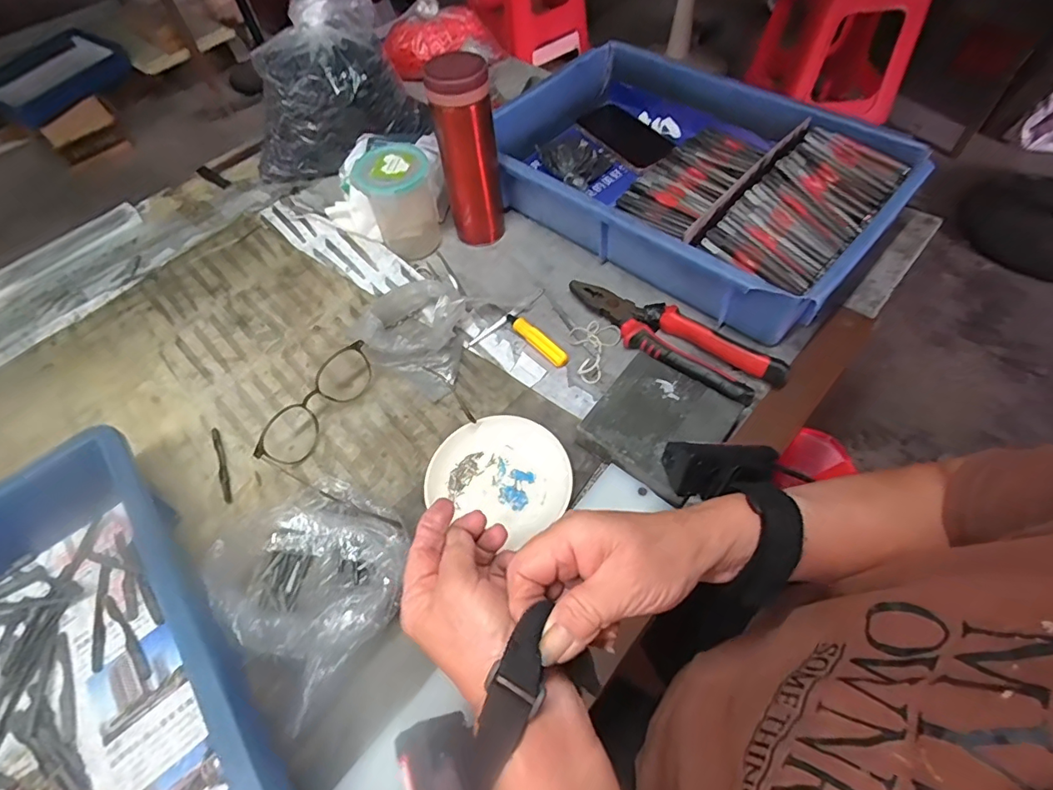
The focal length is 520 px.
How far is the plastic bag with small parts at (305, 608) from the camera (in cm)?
39.2
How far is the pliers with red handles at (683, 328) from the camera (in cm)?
51.0
